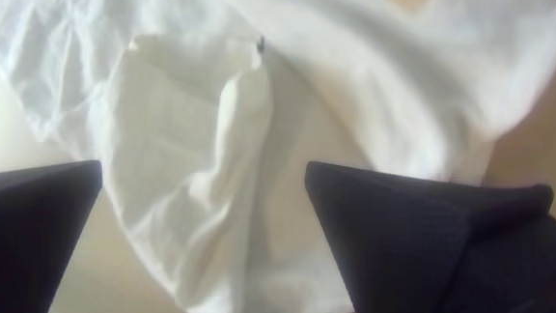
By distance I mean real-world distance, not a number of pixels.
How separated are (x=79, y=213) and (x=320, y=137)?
15.0 cm

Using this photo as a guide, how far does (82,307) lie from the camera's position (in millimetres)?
272

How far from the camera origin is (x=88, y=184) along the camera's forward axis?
9.2 cm

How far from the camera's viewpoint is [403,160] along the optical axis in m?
0.17

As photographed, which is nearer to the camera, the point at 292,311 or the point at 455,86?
the point at 455,86

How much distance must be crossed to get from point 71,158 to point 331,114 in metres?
0.22

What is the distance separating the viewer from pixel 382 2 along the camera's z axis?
0.532ft

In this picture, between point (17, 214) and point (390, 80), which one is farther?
point (390, 80)

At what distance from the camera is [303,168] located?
211 mm

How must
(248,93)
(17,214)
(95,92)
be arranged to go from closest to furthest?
1. (17,214)
2. (248,93)
3. (95,92)

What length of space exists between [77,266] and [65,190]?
249mm

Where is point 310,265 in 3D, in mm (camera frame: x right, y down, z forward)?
(24, 74, 218)

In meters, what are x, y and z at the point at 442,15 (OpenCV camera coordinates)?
(0.092, -0.067, 0.150)

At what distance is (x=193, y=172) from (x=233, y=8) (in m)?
0.11

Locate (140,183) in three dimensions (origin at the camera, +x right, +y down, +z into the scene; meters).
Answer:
(-0.093, 0.021, 0.215)

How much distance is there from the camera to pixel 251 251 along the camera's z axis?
0.739 ft

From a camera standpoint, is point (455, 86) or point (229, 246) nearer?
point (455, 86)

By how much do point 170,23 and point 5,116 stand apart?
0.23m

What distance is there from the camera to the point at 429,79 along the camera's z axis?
0.16 meters

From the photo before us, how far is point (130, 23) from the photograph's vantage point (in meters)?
0.22

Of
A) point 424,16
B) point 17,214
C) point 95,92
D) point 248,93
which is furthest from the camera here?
point 95,92

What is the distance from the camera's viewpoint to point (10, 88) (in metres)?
0.27

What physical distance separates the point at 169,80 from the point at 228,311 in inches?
6.79
